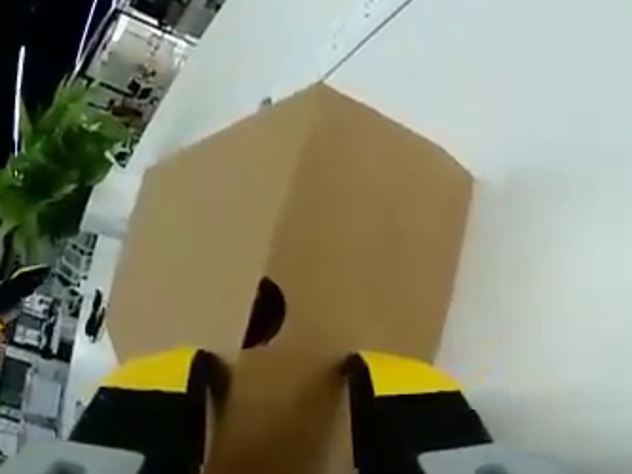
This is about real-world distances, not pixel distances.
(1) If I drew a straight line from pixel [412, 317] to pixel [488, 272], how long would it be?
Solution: Approximately 5.5 centimetres
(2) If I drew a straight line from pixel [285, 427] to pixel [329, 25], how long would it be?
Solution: Approximately 35.7 centimetres
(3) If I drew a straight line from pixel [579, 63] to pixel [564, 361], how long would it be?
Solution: Approximately 12.7 centimetres
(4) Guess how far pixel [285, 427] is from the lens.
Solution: Approximately 11.1 centimetres
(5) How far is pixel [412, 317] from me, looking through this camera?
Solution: Approximately 13.5 centimetres
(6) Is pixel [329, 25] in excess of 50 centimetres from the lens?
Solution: No
